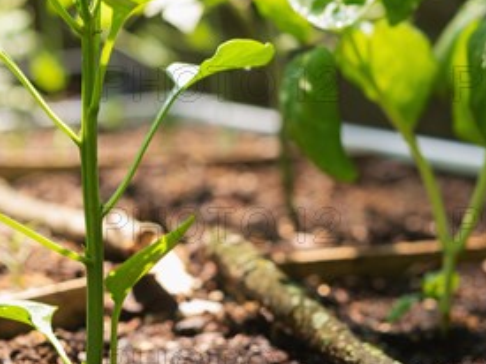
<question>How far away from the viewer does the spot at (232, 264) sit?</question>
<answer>Along the camera's viewing axis, the spot at (232, 264) is 95.9 cm out.</answer>
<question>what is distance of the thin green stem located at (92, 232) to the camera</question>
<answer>Seen from the camera, the thin green stem located at (92, 232) lies at a depth of 73.9 cm.</answer>
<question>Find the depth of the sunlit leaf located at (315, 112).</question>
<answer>The distance from the camera to the sunlit leaf located at (315, 112) is 85.2 cm.</answer>
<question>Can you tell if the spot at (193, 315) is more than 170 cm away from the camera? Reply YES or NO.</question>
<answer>NO</answer>
